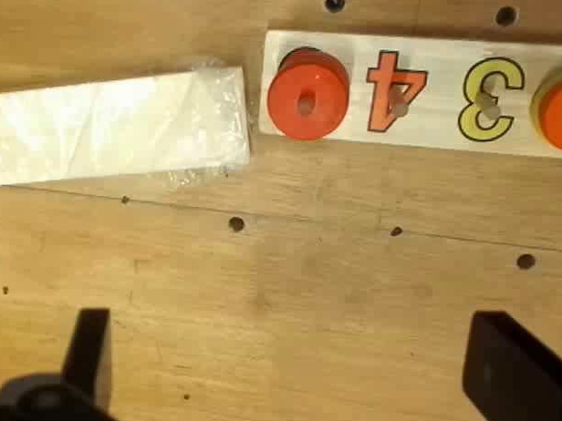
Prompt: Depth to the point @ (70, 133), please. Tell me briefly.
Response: The camera is 35.9 cm from the point @ (70, 133).

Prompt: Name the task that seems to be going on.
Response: Handling rings on a number peg board

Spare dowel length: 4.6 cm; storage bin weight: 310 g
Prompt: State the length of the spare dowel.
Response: The spare dowel is 4.6 cm long.

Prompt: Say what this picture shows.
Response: A wooden surface is seen from above with a numbered peg board, a few coloured discs on its pegs, and a white rectangular piece with clear tape or plastic at its end.

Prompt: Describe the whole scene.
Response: A pale board with pegs and painted numbers lies on a worn wooden surface with dark holes in it. A red round piece sits on one peg, and an orange and yellow one is partly cut off at the right edge. A white strip with clear tape or plastic on its end lies to the left, and dark gripper fingers show in the lower corners.

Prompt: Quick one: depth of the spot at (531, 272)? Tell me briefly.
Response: Its depth is about 39.6 cm.

